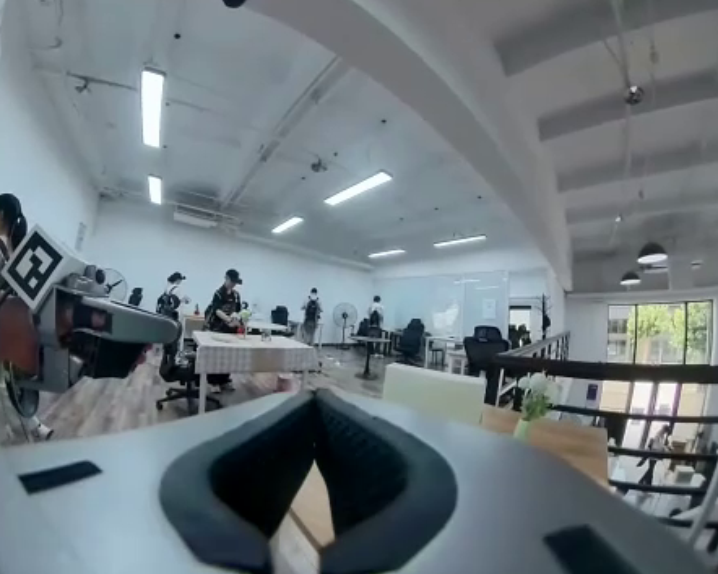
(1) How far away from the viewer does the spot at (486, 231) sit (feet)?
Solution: 18.8 ft
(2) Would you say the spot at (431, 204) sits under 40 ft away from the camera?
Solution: Yep
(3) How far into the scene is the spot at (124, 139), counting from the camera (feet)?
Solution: 7.2 ft
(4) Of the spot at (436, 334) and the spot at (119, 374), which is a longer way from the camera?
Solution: The spot at (436, 334)
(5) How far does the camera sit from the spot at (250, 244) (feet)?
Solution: 18.4 ft
